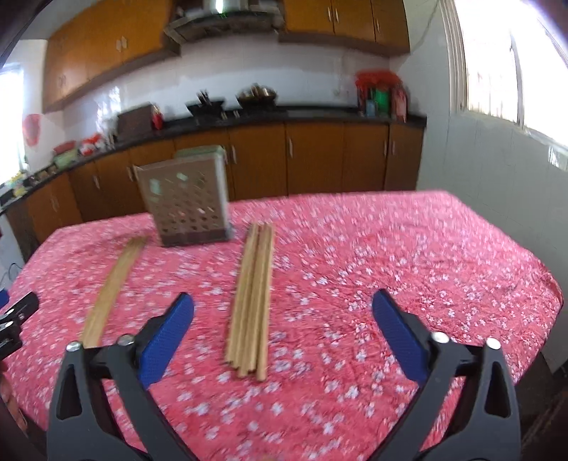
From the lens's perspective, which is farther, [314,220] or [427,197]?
[427,197]

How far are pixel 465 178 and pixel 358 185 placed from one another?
866 mm

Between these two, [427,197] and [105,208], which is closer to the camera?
[427,197]

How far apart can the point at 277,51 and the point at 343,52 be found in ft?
2.107

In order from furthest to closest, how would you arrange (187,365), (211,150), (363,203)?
1. (363,203)
2. (211,150)
3. (187,365)

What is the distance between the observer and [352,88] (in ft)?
5.651

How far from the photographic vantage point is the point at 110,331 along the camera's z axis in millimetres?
185

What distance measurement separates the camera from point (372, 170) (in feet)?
5.209

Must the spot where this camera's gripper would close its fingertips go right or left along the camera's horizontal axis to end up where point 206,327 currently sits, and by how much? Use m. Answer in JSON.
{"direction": "left", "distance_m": 0.084}

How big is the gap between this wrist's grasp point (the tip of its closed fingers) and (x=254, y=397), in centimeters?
11.1

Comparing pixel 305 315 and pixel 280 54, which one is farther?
pixel 280 54

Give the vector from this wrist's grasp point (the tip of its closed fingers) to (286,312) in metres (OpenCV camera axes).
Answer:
(0.002, 0.054, 0.101)

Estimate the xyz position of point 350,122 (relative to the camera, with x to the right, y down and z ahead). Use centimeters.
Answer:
(47.8, -76.8, 137.4)

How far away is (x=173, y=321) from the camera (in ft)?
0.277

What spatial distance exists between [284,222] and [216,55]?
1.948 m

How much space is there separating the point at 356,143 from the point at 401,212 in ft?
4.022

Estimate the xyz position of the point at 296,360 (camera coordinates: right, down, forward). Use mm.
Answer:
(12, 122, 179)

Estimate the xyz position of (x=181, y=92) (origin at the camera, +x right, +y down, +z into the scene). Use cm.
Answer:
(-92.5, -126.1, 154.6)

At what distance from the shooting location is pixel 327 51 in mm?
1511

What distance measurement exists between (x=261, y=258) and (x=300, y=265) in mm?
56

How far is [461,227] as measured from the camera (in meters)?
0.368

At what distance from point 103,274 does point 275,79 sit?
1.978 metres

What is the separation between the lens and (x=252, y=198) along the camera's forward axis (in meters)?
1.589

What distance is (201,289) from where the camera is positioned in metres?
0.258

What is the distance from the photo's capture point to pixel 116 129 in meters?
1.510

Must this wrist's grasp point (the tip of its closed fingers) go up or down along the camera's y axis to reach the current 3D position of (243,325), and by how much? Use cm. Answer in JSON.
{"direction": "down", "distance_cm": 6.3}

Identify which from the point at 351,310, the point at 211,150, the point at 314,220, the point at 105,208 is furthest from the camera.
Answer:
the point at 105,208
